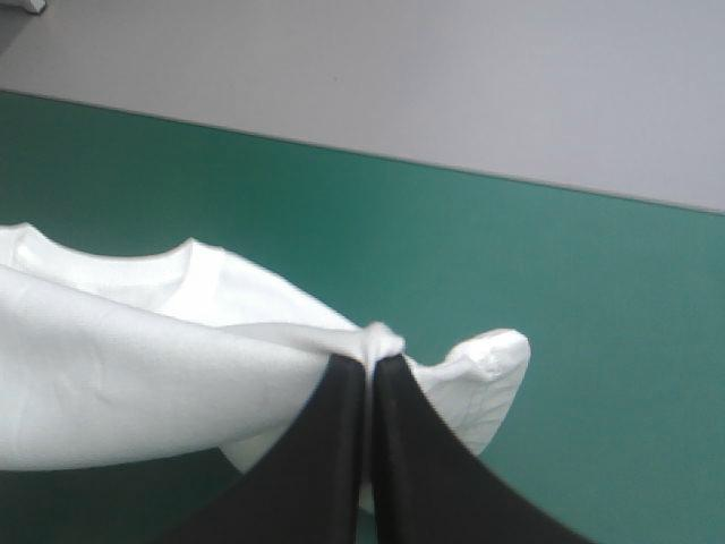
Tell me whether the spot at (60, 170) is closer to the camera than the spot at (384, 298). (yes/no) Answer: no
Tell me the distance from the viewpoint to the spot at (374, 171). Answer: The depth is 19.4 in.
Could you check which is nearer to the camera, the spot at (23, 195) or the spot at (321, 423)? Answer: The spot at (321, 423), by the look of it.
